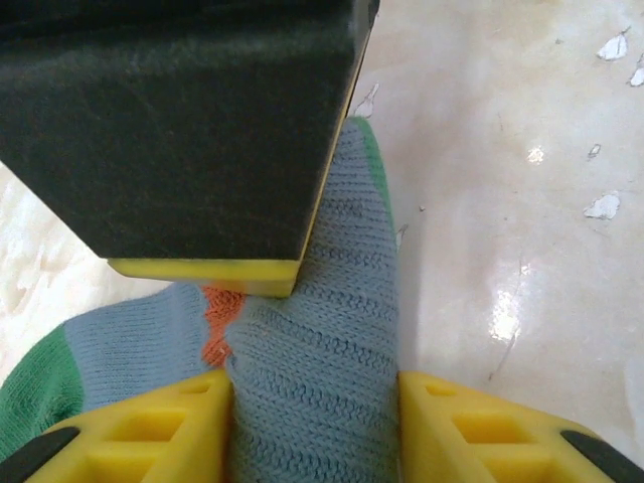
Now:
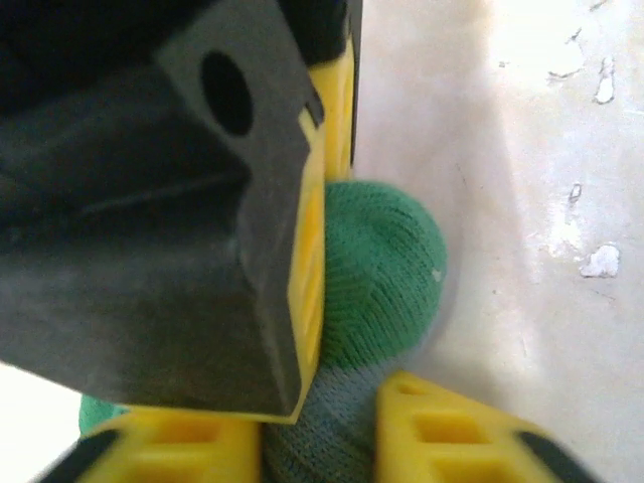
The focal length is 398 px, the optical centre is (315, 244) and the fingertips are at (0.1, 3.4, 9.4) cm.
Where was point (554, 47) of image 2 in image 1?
[606, 37]
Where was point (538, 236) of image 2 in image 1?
[554, 181]
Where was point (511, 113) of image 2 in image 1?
[557, 80]
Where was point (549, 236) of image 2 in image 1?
[564, 182]
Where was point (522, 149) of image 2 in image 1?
[559, 109]
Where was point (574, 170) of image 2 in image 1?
[598, 133]
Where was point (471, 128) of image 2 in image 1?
[520, 85]
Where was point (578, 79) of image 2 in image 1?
[618, 65]
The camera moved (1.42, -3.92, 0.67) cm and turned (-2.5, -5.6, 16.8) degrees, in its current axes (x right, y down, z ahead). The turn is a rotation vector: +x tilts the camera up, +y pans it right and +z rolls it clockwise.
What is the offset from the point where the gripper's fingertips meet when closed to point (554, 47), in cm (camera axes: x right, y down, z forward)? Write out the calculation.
In image 1: (606, 37)
Lens distortion: small
Without the rotation = (606, 37) rotated by (2.5, 5.6, -16.8) degrees = (595, -92)
Shift in y = -92 - 47 = -139 px
Pixels from centre = -92 - 244 = -336 px
Depth = (focal length * move down - pixels from centre * move ahead) / shift = (398 * (-3.92) - (-336) * 0.67) / (-139) = (-1560.16 - (-225.12)) / (-139) = -1335.04 / (-139) = 9.6 cm
Right of the camera ~ 5.9 cm
Down from the camera ~ -4.9 cm
Offset = (right, down, depth) - fingertips = (5.9, -4.9, 9.6) - (0.1, 3.4, 9.4) = (5.8, -8.3, 0.2) cm
Between the fingers? no
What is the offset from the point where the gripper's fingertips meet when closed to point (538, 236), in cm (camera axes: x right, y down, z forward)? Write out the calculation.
In image 1: (554, 181)
Lens distortion: small
Without the rotation = (554, 181) rotated by (2.5, 5.6, -16.8) degrees = (579, 81)
Shift in y = 81 - 236 = -155 px
Pixels from centre = 81 - 244 = -163 px
Depth = (focal length * move down - pixels from centre * move ahead) / shift = (398 * (-3.92) - (-163) * 0.67) / (-155) = (-1560.16 - (-109.21)) / (-155) = -1450.95 / (-155) = 9.4 cm
Right of the camera = (x - centre x) * depth / focal length = (538 - 315) * 9.4 / 398 = 5.3 cm
Down from the camera = (y - centre y) * depth / focal length = (236 - 244) * 9.4 / 398 = -0.2 cm
Offset = (right, down, depth) - fingertips = (5.3, -0.2, 9.4) - (0.1, 3.4, 9.4) = (5.2, -3.6, 0.0) cm
Between the fingers? no
